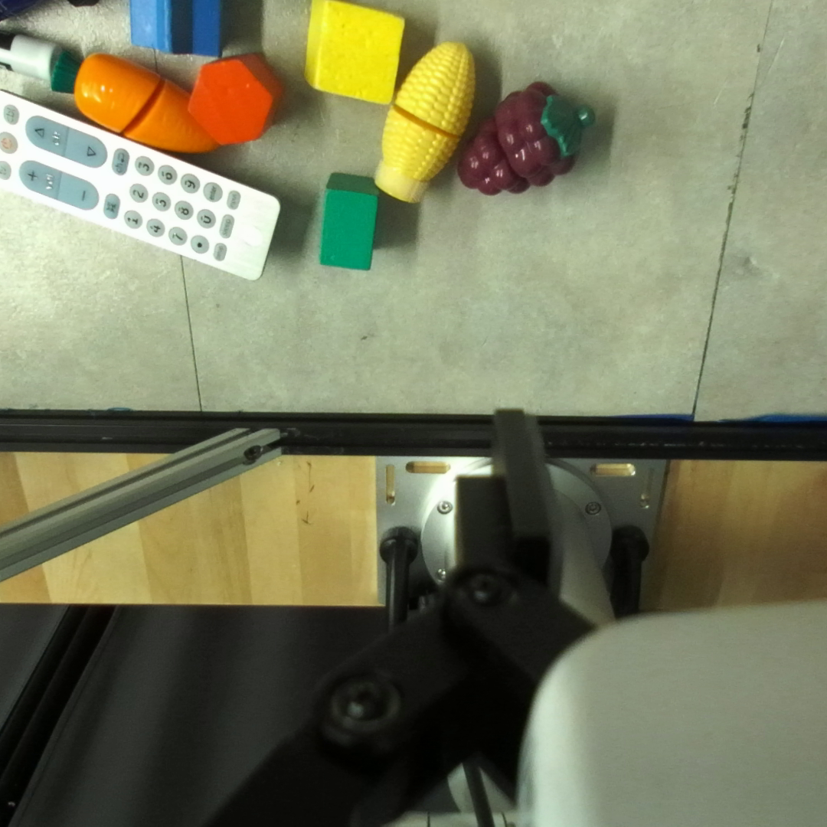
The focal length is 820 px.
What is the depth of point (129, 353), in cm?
49.1
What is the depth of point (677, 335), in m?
0.485
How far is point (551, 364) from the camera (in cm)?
49.4
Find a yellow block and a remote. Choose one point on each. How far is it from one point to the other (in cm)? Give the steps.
Yellow block: pixel (354, 38), depth ≈ 38.3 cm
Remote: pixel (68, 165), depth ≈ 41.7 cm
Difference across the image ≈ 15.7 cm
Depth difference = 41.7 − 38.3 = 3.4 cm
Total distance = √(difference across the image² + depth difference²) = √(15.7² + 3.4²) = 16.1 cm
